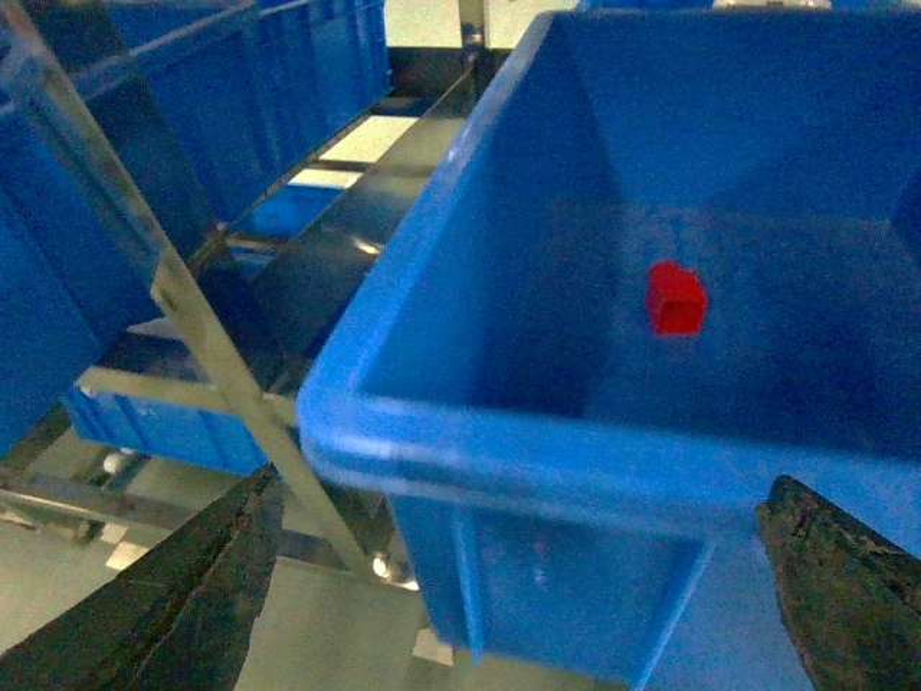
open gripper how much for the small red block? Use centimeters. Answer in JSON.
=> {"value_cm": 4.2}
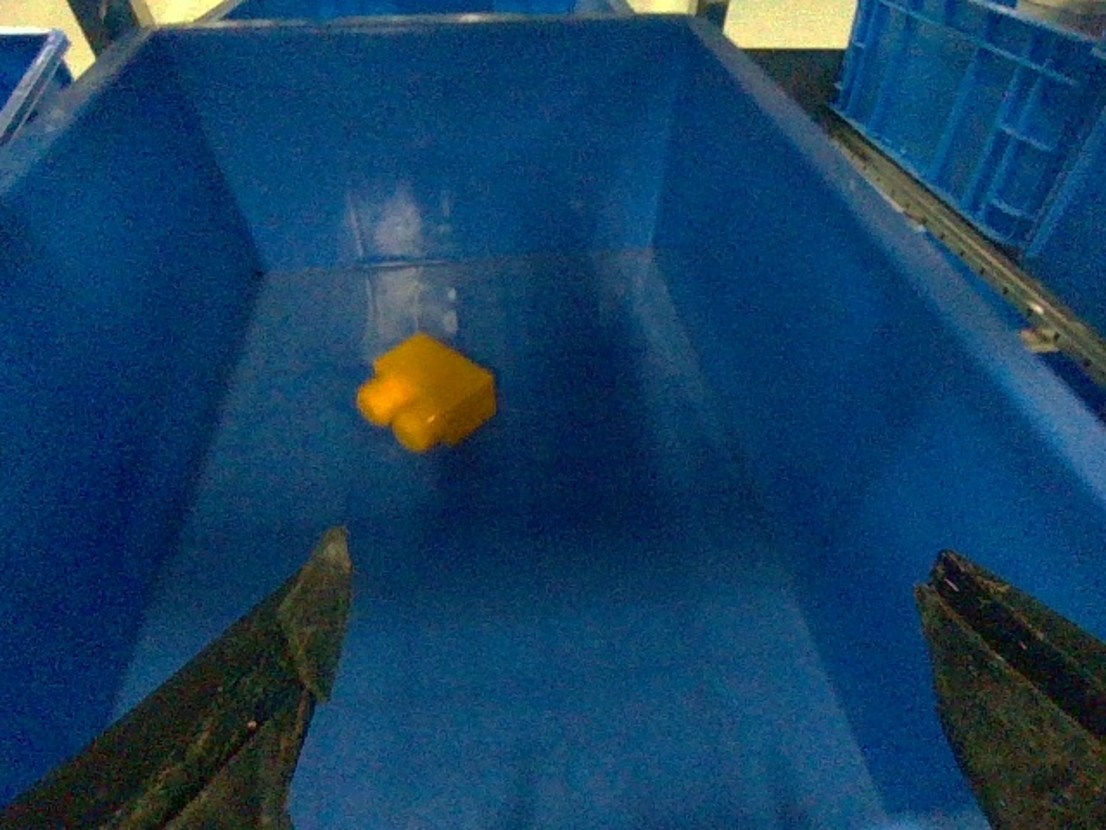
open gripper how much for the orange-yellow block? Use centimeters. Answer in JSON.
=> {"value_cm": 7.0}
